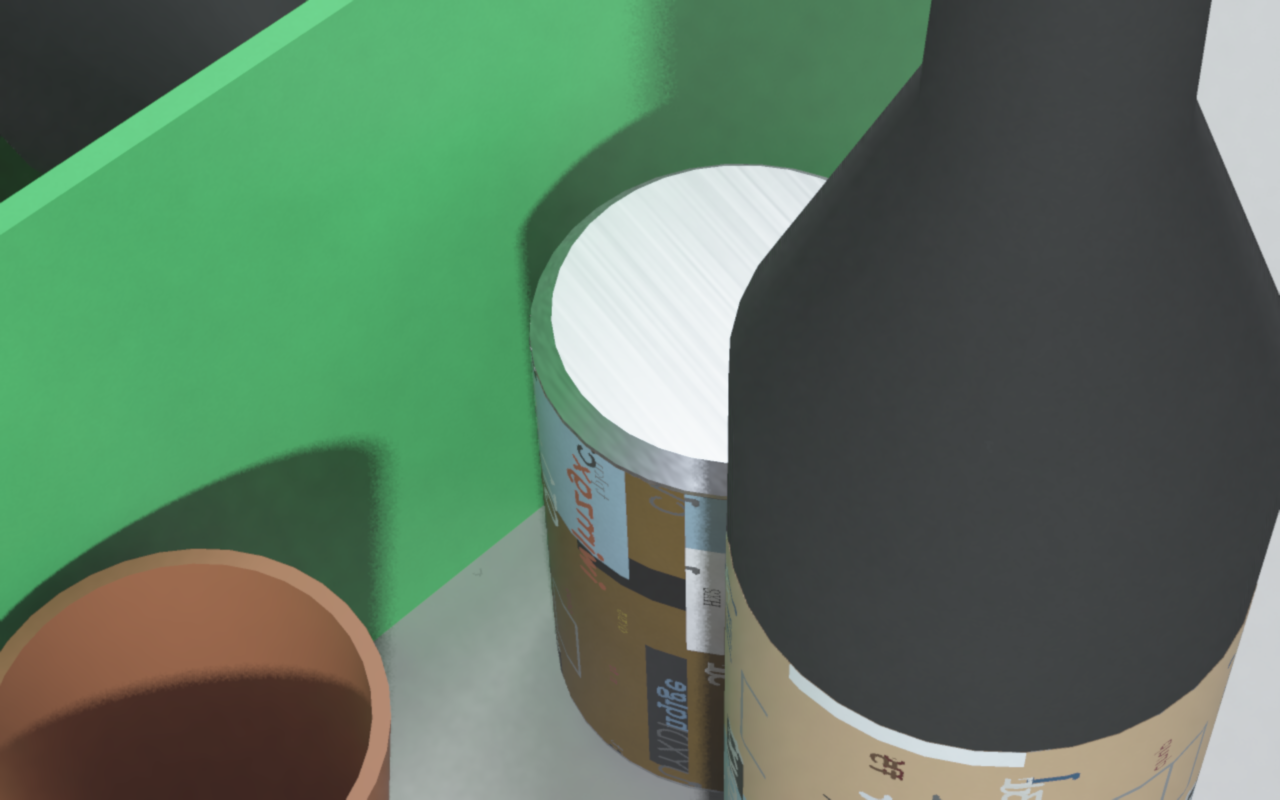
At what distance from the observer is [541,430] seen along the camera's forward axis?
460 mm

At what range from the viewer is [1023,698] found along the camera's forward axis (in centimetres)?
33.9

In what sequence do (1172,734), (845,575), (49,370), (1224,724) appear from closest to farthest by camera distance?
(845,575) < (1172,734) < (49,370) < (1224,724)

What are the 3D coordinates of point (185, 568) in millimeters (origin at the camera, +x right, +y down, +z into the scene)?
(-77, 28, 439)

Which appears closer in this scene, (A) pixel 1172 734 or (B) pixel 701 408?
(A) pixel 1172 734

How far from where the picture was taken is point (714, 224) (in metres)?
0.46

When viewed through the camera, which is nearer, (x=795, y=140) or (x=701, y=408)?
(x=701, y=408)

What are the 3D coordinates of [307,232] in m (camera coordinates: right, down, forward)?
(-0.056, -0.028, 0.438)

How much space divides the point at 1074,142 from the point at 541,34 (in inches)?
7.22

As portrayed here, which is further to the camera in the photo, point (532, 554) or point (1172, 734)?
point (532, 554)

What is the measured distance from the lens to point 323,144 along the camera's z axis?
42.7cm

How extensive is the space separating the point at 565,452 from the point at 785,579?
109 mm

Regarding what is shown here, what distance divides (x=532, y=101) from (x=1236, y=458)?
18.1 centimetres

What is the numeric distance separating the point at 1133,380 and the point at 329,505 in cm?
22.3

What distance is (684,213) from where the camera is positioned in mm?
462

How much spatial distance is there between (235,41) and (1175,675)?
0.26 m

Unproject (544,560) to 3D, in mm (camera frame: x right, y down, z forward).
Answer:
(-20, 34, 550)

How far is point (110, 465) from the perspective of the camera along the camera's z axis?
0.44 metres

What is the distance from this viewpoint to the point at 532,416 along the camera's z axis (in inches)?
20.96

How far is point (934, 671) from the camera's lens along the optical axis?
0.34m

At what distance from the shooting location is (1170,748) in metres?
0.37

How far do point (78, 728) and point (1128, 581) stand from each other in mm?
207

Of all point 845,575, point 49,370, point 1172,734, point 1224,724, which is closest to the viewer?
point 845,575
